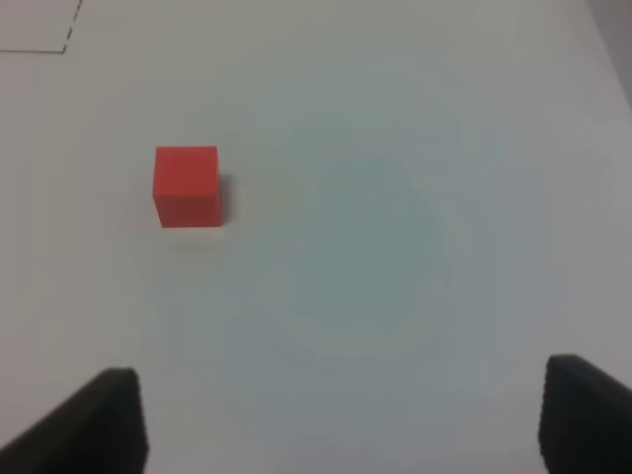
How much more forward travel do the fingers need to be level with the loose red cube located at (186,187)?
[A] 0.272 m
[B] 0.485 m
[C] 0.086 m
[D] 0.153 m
A

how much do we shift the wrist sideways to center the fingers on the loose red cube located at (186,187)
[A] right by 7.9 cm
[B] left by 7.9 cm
B

